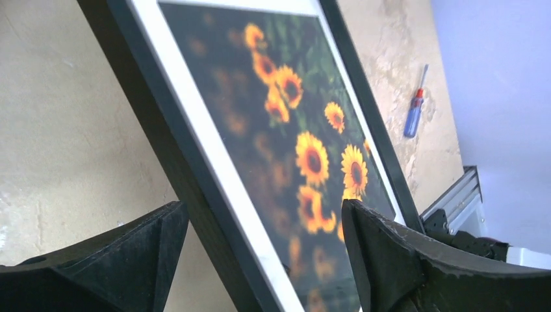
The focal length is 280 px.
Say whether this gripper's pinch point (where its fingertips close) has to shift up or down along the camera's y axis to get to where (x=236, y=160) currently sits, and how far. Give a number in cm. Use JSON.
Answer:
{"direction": "up", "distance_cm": 2.3}

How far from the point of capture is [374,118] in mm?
418

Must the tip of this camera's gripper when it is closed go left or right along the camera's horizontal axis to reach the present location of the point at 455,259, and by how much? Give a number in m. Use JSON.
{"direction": "right", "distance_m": 0.052}

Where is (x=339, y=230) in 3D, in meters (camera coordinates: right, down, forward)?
(0.060, 0.072, 0.279)

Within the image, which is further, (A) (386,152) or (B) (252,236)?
(A) (386,152)

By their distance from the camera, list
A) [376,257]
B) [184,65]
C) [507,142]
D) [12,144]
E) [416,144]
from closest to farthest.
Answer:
[376,257], [184,65], [12,144], [416,144], [507,142]

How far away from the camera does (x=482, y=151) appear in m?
0.662

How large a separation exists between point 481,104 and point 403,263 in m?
0.701

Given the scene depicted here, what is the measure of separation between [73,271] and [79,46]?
0.252 m

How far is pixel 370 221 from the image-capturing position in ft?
0.368

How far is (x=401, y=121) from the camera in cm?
52.4

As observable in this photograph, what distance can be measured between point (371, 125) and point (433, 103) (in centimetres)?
27.5

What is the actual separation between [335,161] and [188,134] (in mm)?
184

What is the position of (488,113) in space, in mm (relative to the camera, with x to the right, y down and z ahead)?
(468, -102, 620)

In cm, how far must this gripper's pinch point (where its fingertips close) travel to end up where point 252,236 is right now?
4.7

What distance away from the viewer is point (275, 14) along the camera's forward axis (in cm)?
28.8

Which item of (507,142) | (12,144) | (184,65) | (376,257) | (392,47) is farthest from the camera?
(507,142)

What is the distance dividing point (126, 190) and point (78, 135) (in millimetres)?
63

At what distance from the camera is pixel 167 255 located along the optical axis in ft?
0.398

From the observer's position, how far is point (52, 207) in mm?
231

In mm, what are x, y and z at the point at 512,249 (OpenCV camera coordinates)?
(351, 137, 416)

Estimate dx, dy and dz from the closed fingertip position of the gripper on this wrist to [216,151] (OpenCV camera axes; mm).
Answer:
(-34, -30, 35)

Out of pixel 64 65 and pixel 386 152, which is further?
pixel 386 152

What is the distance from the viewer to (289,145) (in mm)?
249

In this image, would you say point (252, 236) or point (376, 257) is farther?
point (252, 236)

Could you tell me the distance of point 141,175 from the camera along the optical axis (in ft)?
0.888

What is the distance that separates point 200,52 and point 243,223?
12.1 cm
